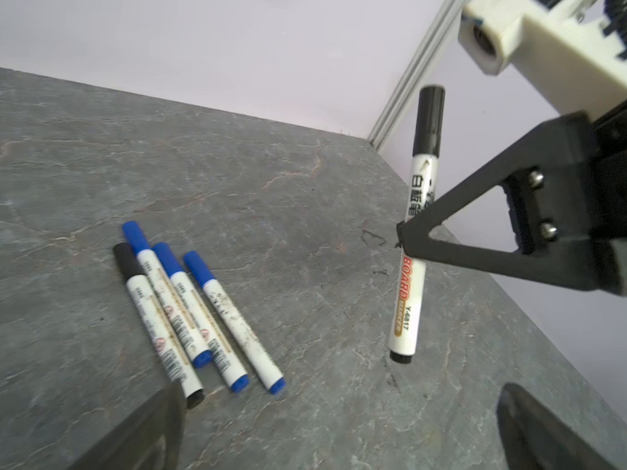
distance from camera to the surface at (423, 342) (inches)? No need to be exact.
14 in
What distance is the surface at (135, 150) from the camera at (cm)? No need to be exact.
37 cm
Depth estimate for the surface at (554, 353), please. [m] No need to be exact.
0.46 m
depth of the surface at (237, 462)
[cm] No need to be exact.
21 cm
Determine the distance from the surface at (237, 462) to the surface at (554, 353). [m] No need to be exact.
0.49 m
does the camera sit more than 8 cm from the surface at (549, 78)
yes
